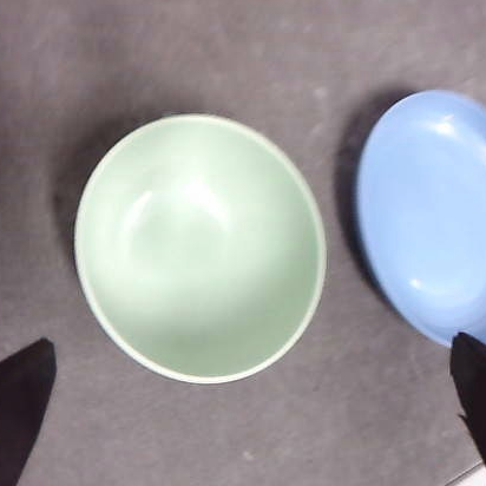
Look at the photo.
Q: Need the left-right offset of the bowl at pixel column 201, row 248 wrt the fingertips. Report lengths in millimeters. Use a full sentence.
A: The side-to-side move that centers the gripper on the bowl at pixel column 201, row 248 is 34 millimeters to the left.
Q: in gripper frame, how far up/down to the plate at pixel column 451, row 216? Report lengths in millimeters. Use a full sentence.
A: The up/down offset of the plate at pixel column 451, row 216 from the tool axis, in gripper coordinates, is 77 millimeters down.
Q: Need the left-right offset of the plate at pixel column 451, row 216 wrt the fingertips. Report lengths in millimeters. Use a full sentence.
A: The side-to-side move that centers the gripper on the plate at pixel column 451, row 216 is 158 millimeters to the right.
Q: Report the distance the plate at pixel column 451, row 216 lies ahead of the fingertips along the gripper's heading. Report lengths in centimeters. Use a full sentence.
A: To be level with the plate at pixel column 451, row 216, the gripper must still advance 30.5 centimeters.
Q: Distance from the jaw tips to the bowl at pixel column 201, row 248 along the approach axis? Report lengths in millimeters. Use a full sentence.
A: The forward distance from the fingertips along the approach axis to the bowl at pixel column 201, row 248 is 189 millimeters.
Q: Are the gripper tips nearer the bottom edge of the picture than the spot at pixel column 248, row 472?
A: No.
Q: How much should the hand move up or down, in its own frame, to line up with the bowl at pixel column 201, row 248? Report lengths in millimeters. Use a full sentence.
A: For the arm to point straight at the bowl at pixel column 201, row 248, its up/down shift in the gripper's own frame is 55 millimeters down.
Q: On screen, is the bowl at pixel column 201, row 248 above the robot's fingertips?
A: Yes.
